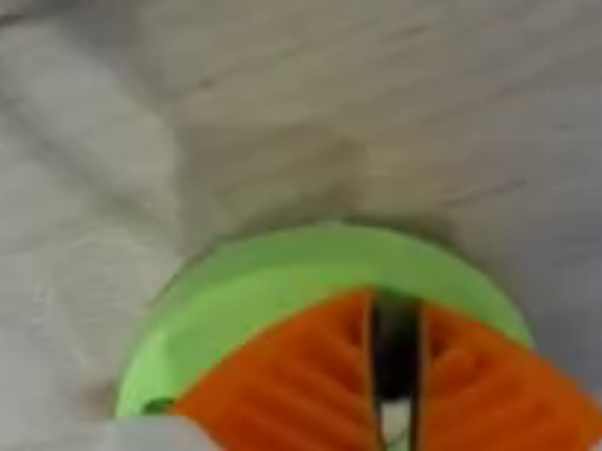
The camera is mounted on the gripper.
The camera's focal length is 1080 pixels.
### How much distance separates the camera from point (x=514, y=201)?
Along the camera's viewing axis, point (x=514, y=201) is 0.211 m out.

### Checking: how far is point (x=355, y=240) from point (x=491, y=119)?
Going straight from point (x=355, y=240) to point (x=491, y=119) covers 0.034 m.

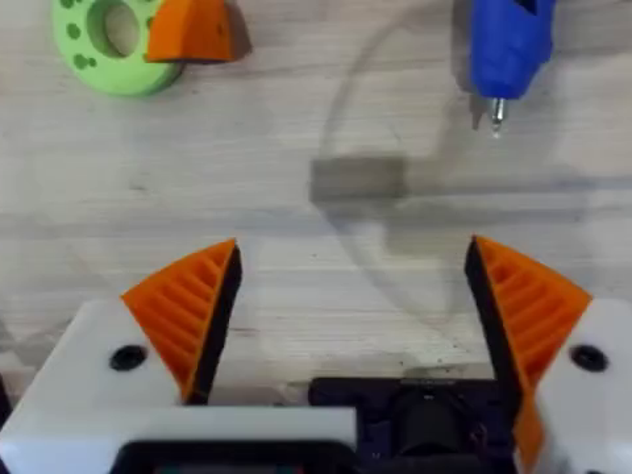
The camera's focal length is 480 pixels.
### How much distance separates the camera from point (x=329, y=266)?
Along the camera's viewing axis, point (x=329, y=266) is 0.377 m out.

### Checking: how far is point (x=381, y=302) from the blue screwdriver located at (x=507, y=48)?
Going straight from point (x=381, y=302) to the blue screwdriver located at (x=507, y=48) covers 0.204 m.

